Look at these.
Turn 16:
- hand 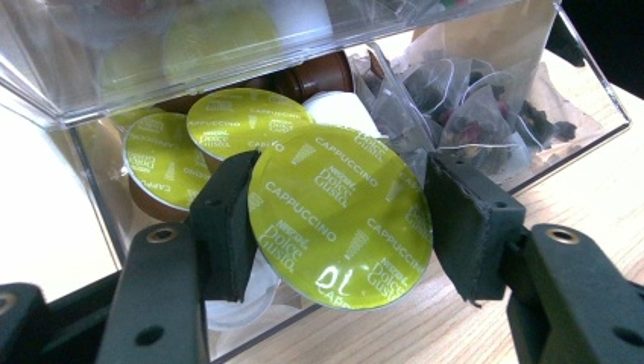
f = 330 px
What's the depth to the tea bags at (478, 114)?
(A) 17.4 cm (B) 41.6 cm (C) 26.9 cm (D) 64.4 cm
(A)
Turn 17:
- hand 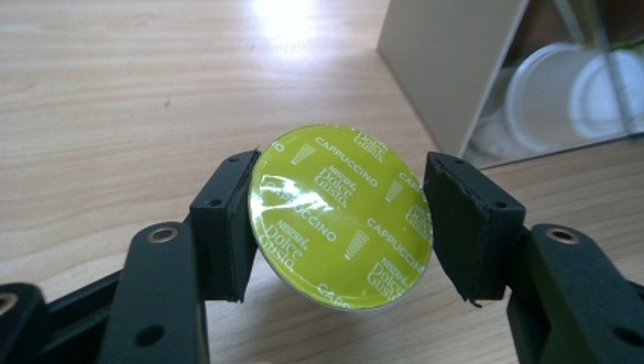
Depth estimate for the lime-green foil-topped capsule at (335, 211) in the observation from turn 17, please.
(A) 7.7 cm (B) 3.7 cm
(A)
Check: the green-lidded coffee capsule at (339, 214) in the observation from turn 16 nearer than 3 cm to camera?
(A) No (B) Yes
(A)
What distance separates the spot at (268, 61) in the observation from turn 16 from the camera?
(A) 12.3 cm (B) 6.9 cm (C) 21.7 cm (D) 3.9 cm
(A)
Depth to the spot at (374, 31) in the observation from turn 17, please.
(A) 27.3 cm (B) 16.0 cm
(A)
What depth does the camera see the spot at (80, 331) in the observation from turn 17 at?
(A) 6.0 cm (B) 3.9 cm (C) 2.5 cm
(A)
